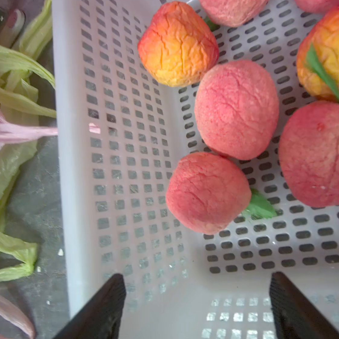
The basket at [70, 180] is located 4 inches from the end effector's fingertips.
